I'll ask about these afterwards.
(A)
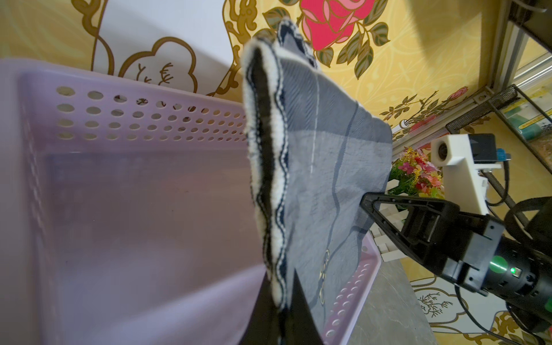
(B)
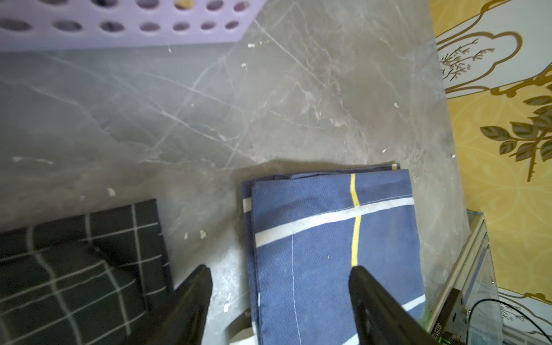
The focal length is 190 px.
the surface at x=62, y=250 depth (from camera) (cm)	8.1
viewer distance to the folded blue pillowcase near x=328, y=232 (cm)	16.2
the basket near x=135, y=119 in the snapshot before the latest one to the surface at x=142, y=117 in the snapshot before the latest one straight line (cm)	0.7
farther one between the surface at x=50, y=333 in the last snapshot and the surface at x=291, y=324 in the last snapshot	surface at x=291, y=324 in the last snapshot
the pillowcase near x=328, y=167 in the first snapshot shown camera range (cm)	12.4
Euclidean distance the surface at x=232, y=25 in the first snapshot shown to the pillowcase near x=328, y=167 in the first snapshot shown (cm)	18.9
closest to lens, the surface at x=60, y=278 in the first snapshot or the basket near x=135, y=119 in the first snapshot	surface at x=60, y=278 in the first snapshot
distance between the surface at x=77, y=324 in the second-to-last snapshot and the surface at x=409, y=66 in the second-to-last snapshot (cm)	50.9
